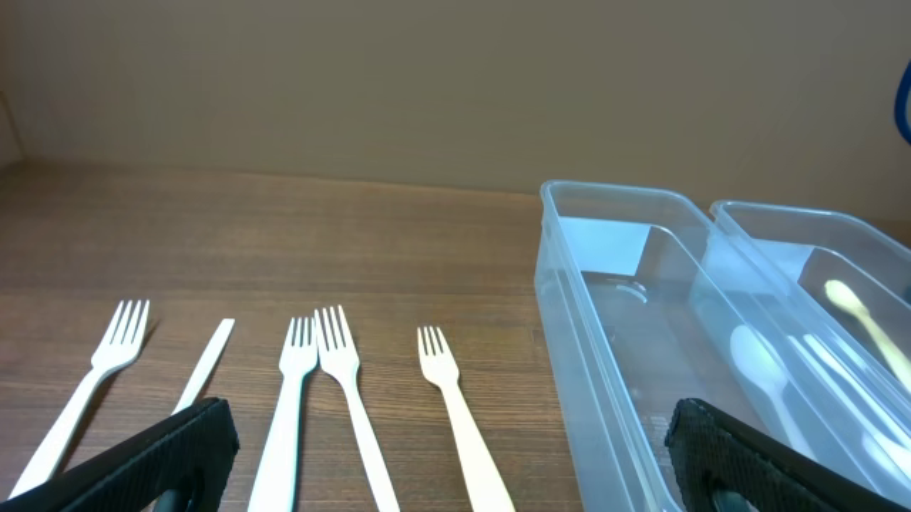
Please report the left/right offset of the white spoon at pixel x=757, y=364 from the gripper.
21.7 centimetres to the right

Determine which is closer to the fingertips between the white plastic fork at pixel x=121, y=342 and the container at pixel x=649, y=289.
the white plastic fork

Robot, how far forward along the gripper's pointing direction is the white spoon at pixel x=757, y=364 from your fingertips?
19.1 centimetres

